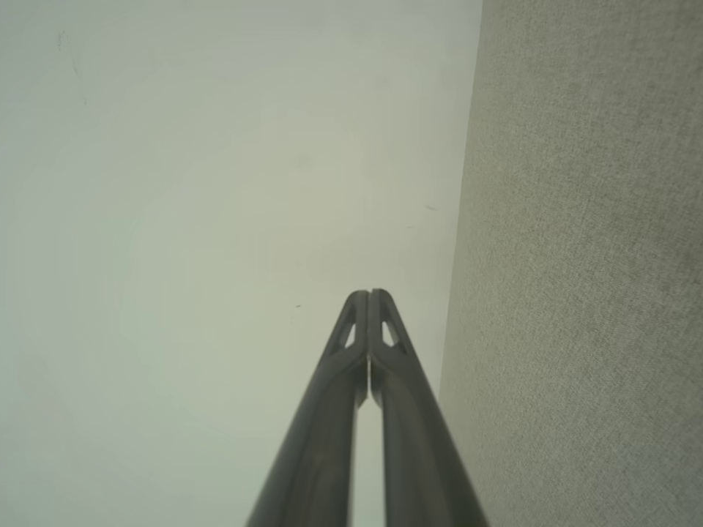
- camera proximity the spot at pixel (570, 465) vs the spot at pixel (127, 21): The spot at pixel (570, 465)
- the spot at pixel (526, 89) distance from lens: 24.9 centimetres
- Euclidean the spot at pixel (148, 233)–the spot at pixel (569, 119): 62.6 centimetres
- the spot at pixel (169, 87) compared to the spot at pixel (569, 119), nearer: The spot at pixel (569, 119)
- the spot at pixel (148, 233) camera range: 62.5 centimetres
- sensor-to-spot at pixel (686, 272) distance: 12.8 centimetres
